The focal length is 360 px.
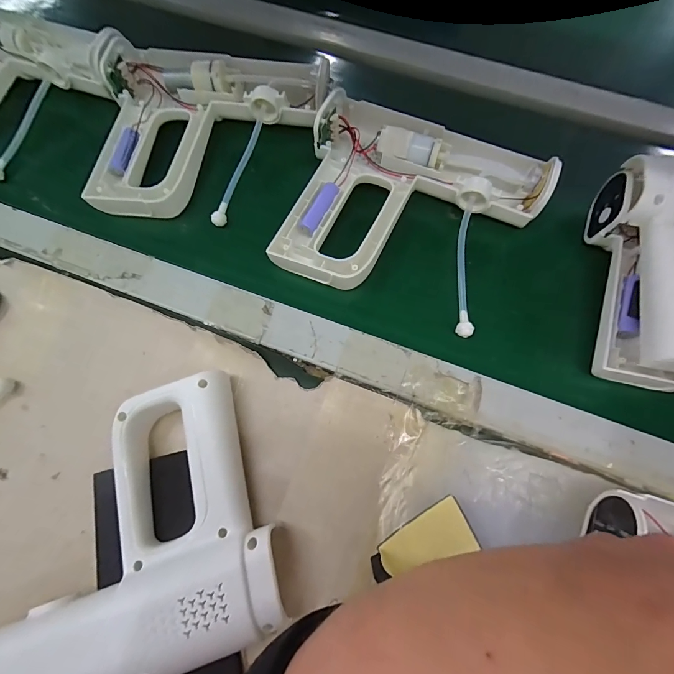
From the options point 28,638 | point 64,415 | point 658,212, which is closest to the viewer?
point 28,638

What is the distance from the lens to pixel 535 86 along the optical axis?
0.386m

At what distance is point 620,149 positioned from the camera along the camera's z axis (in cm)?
36.2

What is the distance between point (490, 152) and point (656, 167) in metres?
0.128

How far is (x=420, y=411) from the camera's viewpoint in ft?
0.945

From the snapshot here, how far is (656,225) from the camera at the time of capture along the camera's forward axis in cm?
27.5

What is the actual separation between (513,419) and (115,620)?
0.304 m

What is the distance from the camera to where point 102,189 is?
1.092 ft

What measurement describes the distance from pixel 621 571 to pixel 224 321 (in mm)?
289

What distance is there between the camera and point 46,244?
0.340m

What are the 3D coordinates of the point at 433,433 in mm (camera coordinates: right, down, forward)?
(76, 75, 285)

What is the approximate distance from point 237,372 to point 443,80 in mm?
387

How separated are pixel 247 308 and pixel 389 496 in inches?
7.57

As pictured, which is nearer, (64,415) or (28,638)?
(28,638)

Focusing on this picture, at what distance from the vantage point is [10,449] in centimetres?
29.5

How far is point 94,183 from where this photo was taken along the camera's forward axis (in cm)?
33.3

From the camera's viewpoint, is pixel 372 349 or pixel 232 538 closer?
pixel 232 538

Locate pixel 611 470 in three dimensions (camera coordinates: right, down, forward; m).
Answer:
(0.207, 0.101, 0.274)

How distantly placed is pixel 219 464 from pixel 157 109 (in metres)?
0.345

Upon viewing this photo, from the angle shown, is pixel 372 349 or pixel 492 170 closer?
pixel 372 349

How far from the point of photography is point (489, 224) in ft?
1.143

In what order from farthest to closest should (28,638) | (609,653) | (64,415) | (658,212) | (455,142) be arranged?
(455,142), (64,415), (658,212), (28,638), (609,653)

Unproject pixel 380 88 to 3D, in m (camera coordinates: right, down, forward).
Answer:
(0.049, -0.282, 0.413)
